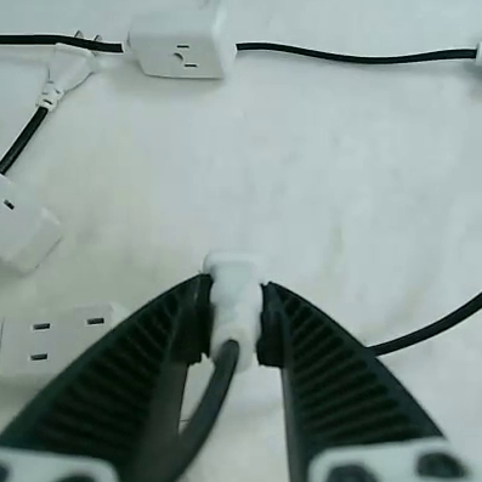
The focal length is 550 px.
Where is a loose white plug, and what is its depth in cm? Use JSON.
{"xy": [66, 73], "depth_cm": 29.7}
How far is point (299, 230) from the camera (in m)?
0.240
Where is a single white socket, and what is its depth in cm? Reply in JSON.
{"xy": [181, 55], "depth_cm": 27.2}
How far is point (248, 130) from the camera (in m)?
0.268
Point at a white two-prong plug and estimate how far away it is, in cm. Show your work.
Location: (232, 288)
Edges: (213, 312), (260, 312)
Apparent span = 260 - 213 = 47 px
Actual span ≈ 1.1 cm
Depth = focal length * actual span / apparent span = 550 * 1.1 / 47 = 12.9 cm
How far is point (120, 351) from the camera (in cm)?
10.3
